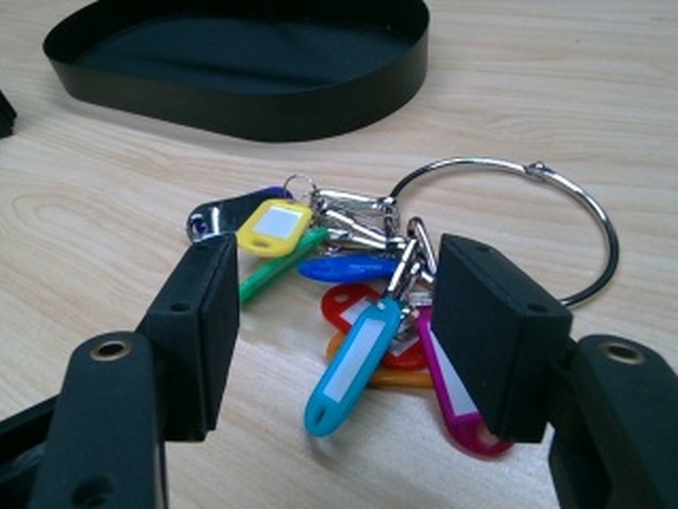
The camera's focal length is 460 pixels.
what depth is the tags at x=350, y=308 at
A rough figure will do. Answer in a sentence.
It's about 168 millimeters away.
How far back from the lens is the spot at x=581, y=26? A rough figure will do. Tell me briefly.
Around 310 millimeters.
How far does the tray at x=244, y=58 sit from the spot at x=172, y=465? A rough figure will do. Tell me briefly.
Roughly 285 millimeters.
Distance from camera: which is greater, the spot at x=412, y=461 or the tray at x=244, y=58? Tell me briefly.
Farther: the tray at x=244, y=58
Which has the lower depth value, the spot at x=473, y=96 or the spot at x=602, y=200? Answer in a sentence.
The spot at x=602, y=200 sits closer.
